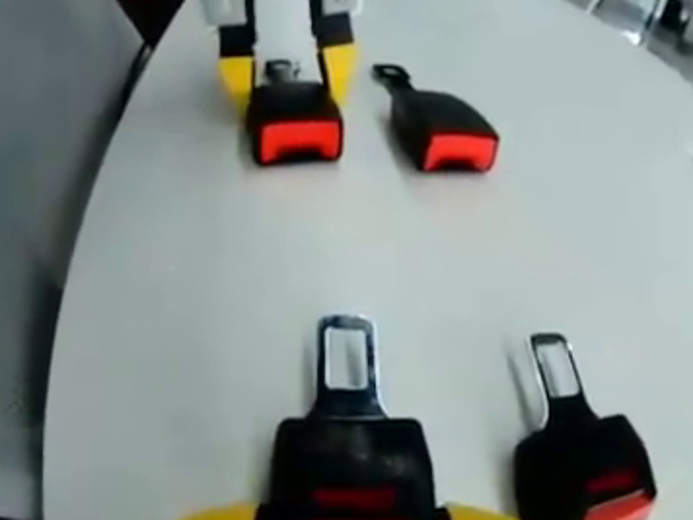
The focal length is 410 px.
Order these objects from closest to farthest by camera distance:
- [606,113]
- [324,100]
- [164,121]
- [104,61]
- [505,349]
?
[505,349] → [324,100] → [164,121] → [104,61] → [606,113]

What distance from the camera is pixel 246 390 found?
0.465 ft

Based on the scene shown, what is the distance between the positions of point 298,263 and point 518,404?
0.111 meters

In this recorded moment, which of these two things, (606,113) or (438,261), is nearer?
(438,261)

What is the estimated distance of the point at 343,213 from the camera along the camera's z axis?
20.6 cm

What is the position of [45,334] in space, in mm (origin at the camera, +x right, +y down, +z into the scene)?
(-149, 30, 162)

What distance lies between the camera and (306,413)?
135 mm

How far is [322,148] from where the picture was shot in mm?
225

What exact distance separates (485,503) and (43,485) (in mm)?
166

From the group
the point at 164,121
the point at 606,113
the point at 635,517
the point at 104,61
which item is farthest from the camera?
the point at 606,113

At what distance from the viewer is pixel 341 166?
0.762 ft

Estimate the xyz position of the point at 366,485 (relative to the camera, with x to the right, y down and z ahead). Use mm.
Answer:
(6, 64, 105)

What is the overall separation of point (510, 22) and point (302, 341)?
679 millimetres

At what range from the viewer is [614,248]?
8.58 inches

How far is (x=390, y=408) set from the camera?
0.467ft

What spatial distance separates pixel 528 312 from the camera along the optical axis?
0.583 ft

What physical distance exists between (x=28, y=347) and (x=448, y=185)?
23.7cm

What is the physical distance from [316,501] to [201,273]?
11.2 centimetres

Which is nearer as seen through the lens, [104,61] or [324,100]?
[324,100]

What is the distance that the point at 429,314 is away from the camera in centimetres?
17.1

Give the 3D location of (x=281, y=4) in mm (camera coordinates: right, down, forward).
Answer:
(-84, -355, 483)

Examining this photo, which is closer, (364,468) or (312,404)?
(364,468)

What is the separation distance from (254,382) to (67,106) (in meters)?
0.250
